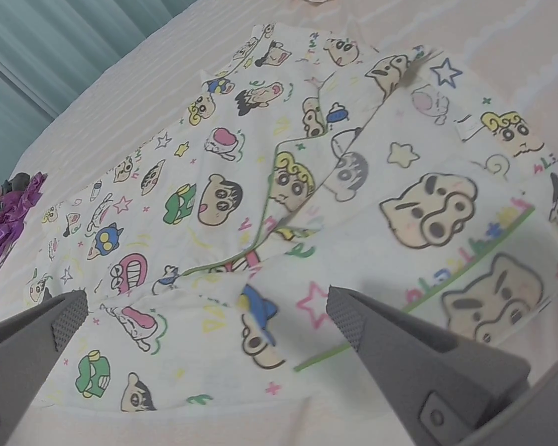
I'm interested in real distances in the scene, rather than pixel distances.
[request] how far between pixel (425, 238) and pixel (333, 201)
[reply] 7.6 cm or so.
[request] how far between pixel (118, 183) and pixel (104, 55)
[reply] 136.4 cm or so.
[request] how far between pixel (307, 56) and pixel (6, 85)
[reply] 187.6 cm or so.
